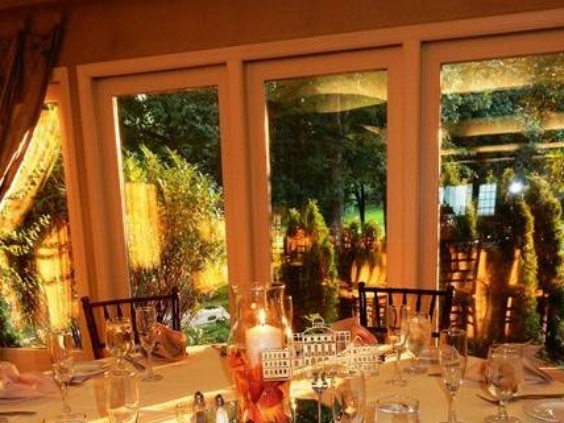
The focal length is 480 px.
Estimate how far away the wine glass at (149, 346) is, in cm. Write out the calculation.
Edge pixels: (144, 305), (153, 381)
True span ≈ 23.1 cm
Span in the image = sqrt((153 - 144)^2 + (381 - 305)^2) = 77 px
Depth = focal length * true span / span in the image = 480 * 23.1 / 77 = 144.0 cm
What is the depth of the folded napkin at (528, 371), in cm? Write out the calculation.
Edge pixels: (465, 368), (552, 378)
True span ≈ 24.1 cm
Span in the image = sqrt((552 - 465)^2 + (378 - 368)^2) = 88 px
Depth = focal length * true span / span in the image = 480 * 24.1 / 88 = 131.5 cm
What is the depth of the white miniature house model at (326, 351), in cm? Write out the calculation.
Edge pixels: (260, 355), (377, 342)
True span ≈ 26.4 cm
Span in the image = sqrt((377 - 260)^2 + (355 - 342)^2) = 118 px
Depth = focal length * true span / span in the image = 480 * 26.4 / 118 = 107.4 cm
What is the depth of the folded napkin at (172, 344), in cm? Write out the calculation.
Edge pixels: (168, 325), (168, 361)
True span ≈ 11.8 cm
Span in the image = 361 - 325 = 36 px
Depth = focal length * true span / span in the image = 480 * 11.8 / 36 = 157.3 cm
